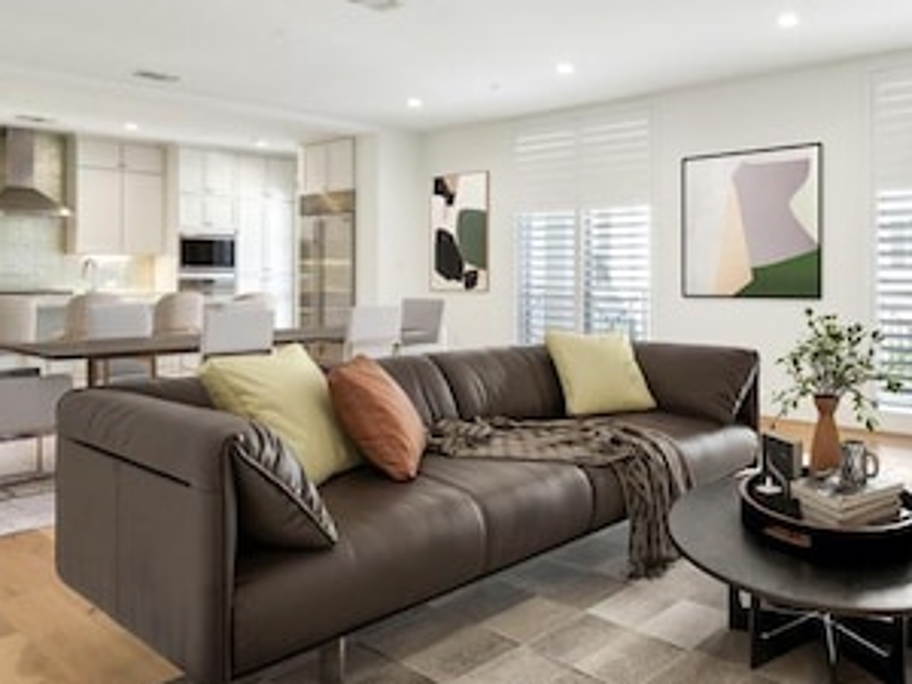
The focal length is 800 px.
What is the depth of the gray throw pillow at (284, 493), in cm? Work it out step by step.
Endpoints: (263, 427), (263, 547)
Physical size: about 29.7 cm
Size in pixels = 547 - 427 = 120 px
Distance = focal length * physical size / size in pixels = 800 * 29.7 / 120 = 198.0 cm
